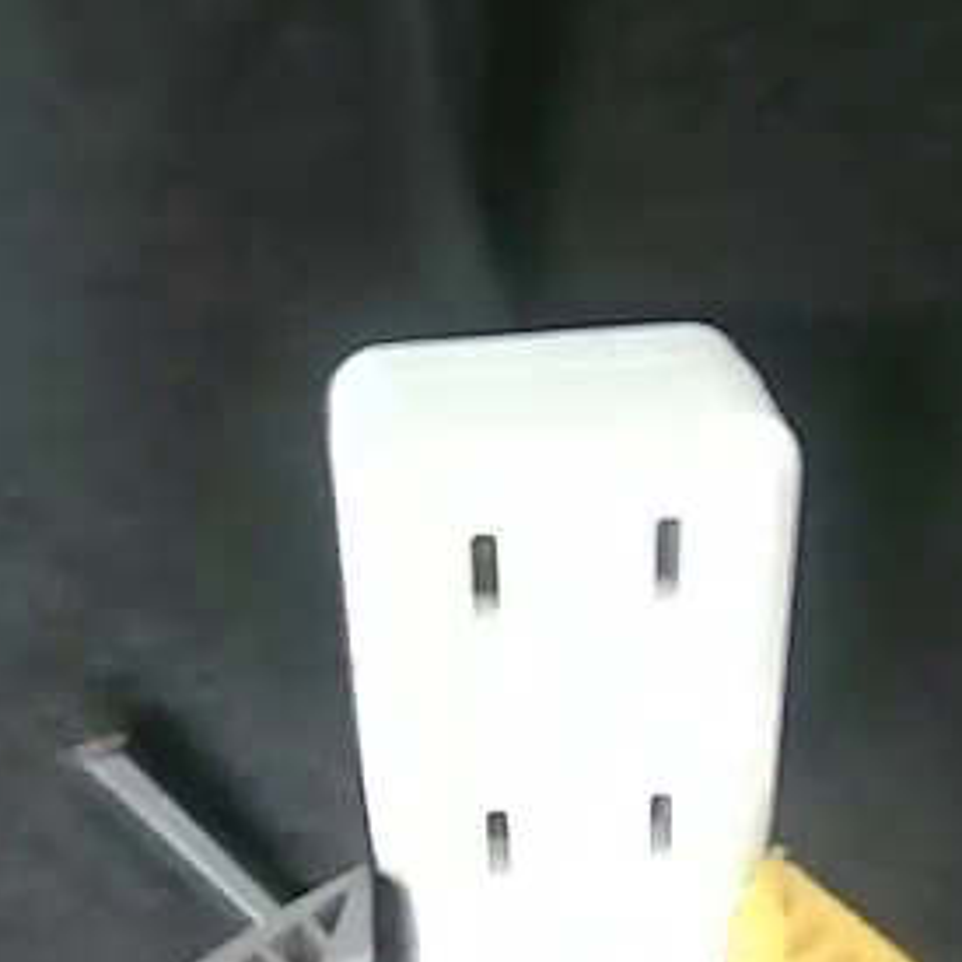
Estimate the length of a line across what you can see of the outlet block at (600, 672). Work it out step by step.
Real span ≈ 2.8 cm
Edges: (355, 693), (784, 658)
Span in pixels = √((784 - 355)² + (693 - 658)²) = 430 px
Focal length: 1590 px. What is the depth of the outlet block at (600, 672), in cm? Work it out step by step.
Depth = focal length × real span / span in pixels = 1590 × 2.8 / 430 = 10.4 cm
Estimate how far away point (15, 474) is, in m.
0.123
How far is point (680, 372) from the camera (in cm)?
9.7
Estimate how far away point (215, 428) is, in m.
0.121
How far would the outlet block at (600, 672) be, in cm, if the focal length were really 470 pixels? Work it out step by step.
Depth = focal length × real span / span in pixels = 470 × 2.8 / 430 = 3.1 cm
